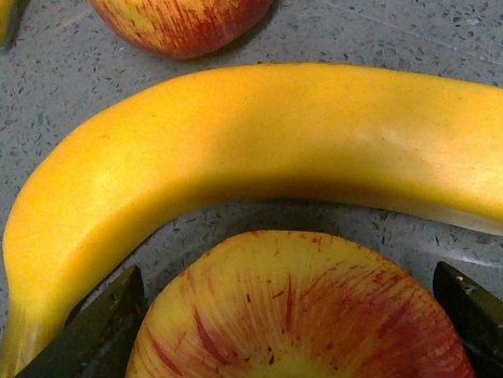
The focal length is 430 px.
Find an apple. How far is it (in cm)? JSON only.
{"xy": [290, 330], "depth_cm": 6.9}
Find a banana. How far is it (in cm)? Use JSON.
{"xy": [473, 156], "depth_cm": 10.0}
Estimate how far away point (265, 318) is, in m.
0.070
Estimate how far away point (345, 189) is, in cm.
11.4
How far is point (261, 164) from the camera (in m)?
0.113
